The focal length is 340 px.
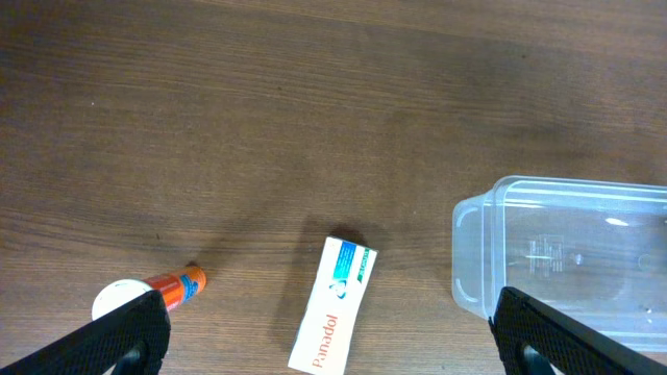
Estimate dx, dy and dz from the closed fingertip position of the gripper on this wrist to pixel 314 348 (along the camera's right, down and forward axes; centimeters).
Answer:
(-1.7, 10.9, 20.5)

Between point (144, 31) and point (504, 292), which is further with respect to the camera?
point (144, 31)

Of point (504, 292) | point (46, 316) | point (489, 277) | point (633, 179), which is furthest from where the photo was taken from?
point (633, 179)

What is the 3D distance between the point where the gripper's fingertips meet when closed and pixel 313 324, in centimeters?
22.7

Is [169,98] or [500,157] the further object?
[500,157]

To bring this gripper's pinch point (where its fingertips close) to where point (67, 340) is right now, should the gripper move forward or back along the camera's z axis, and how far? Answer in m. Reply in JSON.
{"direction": "back", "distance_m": 0.029}

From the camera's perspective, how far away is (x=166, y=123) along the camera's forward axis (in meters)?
0.344

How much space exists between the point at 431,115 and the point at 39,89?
40.9 cm

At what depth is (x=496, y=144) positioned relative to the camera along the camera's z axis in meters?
0.386

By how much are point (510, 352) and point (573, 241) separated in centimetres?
36.7

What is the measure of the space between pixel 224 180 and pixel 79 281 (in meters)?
0.161

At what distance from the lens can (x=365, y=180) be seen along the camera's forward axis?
1.183ft

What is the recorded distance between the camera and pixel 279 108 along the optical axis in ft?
1.187

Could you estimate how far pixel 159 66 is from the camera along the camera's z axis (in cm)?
35.3

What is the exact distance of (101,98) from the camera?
341 millimetres

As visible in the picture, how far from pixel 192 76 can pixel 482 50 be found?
33.4 centimetres

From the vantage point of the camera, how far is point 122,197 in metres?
0.328

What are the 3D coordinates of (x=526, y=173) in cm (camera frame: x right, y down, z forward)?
(22.0, -1.7, 38.5)

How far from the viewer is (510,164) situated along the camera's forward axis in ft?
1.261

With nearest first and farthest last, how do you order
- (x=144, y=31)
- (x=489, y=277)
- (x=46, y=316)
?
(x=489, y=277) → (x=46, y=316) → (x=144, y=31)

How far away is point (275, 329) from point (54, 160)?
0.270 m

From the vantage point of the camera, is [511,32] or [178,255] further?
[511,32]

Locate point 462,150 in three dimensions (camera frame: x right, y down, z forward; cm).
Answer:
(14.3, -4.2, 38.0)

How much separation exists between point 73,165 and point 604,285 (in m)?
0.576

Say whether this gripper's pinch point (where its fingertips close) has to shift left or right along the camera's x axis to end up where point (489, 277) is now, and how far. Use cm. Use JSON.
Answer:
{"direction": "right", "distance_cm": 12.9}

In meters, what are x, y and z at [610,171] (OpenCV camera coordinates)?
(0.328, -0.020, 0.399)

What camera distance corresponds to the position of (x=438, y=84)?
38.9 centimetres
